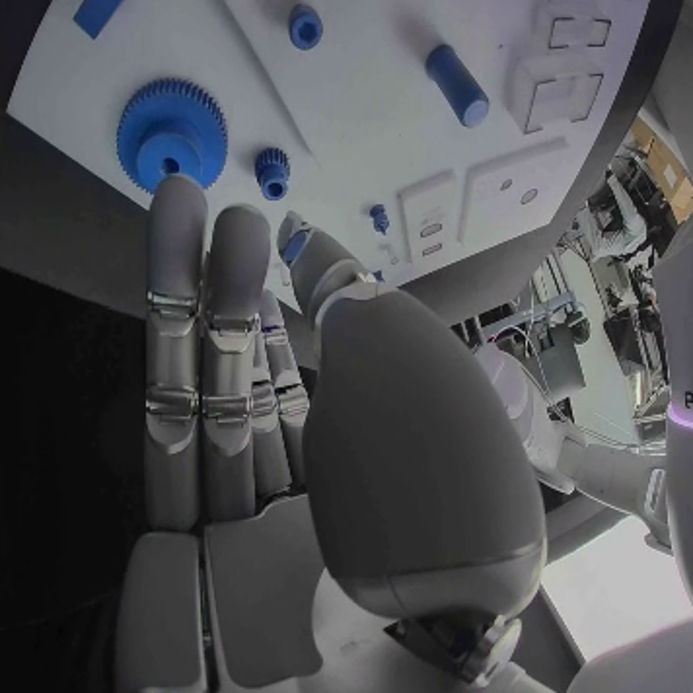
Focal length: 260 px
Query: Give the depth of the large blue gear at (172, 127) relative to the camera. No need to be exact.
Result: The range from the camera to the large blue gear at (172, 127) is 9 cm.
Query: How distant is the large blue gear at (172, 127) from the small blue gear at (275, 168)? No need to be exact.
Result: A string stretched from the small blue gear at (275, 168) to the large blue gear at (172, 127) would measure 6 cm.
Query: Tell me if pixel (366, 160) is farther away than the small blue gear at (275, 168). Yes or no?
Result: yes
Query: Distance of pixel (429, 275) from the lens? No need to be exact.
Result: From the viewpoint of this photo, pixel (429, 275) is 37 cm away.
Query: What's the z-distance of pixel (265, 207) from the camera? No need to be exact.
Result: The camera is separated from pixel (265, 207) by 18 cm.
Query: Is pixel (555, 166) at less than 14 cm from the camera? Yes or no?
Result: no
